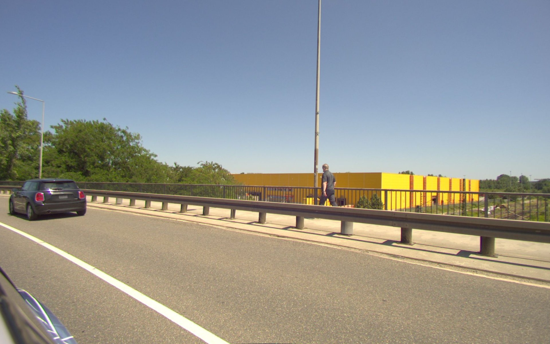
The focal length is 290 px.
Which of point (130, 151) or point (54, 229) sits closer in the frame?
point (54, 229)

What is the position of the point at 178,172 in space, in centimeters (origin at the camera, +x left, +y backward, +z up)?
(1512, -4710, -26)

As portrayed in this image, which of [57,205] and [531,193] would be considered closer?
[531,193]

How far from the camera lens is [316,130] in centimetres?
1075

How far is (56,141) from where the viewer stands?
33411 millimetres

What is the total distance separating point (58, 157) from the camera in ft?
96.9

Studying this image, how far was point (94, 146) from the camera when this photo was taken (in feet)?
99.8

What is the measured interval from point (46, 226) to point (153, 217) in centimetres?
301

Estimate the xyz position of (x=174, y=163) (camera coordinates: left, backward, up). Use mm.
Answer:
(15502, -46208, 1196)

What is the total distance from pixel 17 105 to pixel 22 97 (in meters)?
1.67

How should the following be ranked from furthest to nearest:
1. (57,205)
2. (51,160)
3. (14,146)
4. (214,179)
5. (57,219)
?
(214,179)
(14,146)
(51,160)
(57,219)
(57,205)

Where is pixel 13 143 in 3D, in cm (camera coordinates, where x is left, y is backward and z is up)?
(2838, -3158, 298)

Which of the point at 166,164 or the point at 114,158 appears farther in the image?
the point at 166,164

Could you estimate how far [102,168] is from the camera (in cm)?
3126

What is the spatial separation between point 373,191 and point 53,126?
4402 centimetres

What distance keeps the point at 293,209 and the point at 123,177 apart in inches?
1413

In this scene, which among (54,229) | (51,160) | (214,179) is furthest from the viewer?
(214,179)

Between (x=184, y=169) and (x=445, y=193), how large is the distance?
139 feet

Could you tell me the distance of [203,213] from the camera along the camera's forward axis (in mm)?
10721

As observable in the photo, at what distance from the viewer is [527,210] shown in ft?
21.8

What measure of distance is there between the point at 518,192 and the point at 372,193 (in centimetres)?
344

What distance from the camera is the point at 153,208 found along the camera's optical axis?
12485 millimetres

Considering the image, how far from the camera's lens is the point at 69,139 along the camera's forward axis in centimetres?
3017
